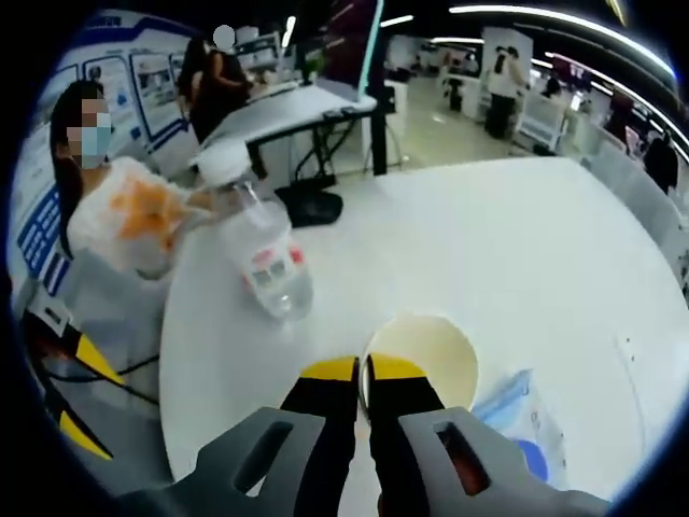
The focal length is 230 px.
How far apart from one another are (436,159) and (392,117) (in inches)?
28.32

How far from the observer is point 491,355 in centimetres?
17.5

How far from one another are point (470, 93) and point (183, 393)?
419.2 centimetres

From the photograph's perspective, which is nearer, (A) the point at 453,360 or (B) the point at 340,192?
(A) the point at 453,360

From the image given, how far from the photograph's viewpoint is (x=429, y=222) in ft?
1.00

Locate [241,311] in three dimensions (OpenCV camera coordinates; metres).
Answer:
(-0.129, 0.067, 0.230)

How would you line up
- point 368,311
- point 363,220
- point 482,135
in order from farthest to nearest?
point 482,135
point 363,220
point 368,311

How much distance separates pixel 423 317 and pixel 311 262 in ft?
0.58

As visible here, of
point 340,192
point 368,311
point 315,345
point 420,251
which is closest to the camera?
point 315,345

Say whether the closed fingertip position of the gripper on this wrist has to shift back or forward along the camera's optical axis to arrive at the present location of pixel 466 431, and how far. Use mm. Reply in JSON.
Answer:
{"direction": "back", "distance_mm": 86}

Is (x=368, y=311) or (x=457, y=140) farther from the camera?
(x=457, y=140)

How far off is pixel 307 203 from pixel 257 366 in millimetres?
221

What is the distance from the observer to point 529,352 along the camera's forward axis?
16.7cm

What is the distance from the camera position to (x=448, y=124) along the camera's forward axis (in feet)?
9.25

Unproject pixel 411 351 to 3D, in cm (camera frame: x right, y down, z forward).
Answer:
(3.0, 5.4, 11.4)

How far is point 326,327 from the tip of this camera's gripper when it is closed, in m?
0.10

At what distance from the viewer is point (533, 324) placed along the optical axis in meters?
0.19

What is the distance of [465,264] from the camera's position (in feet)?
0.82

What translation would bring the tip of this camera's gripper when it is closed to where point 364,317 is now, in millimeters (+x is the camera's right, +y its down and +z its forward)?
(-3, 8, 91)

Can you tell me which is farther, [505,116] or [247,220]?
[505,116]

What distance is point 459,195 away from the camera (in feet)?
1.13

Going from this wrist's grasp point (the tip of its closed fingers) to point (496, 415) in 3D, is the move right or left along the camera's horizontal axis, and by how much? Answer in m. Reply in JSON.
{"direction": "right", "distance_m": 0.105}

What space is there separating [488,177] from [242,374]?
507 millimetres

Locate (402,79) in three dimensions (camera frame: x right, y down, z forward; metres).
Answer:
(0.927, -3.483, 3.547)

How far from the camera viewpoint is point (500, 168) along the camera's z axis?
16.22 inches

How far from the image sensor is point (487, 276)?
0.776ft

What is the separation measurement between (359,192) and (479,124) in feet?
12.46
